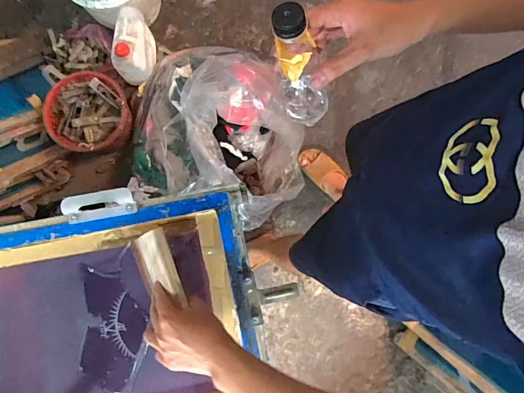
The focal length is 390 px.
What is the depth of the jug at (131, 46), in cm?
130.9
